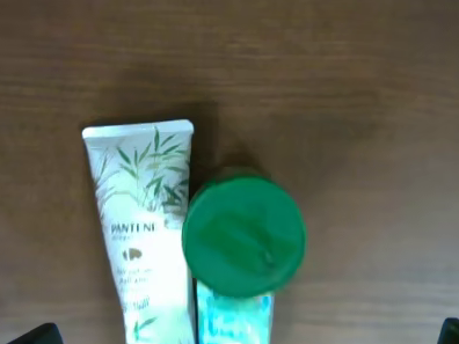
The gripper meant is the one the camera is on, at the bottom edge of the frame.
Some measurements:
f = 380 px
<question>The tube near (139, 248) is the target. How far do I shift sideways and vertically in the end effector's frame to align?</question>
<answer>7.2 cm to the left and 5.4 cm down.</answer>
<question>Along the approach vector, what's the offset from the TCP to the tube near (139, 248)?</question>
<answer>13.1 cm.</answer>
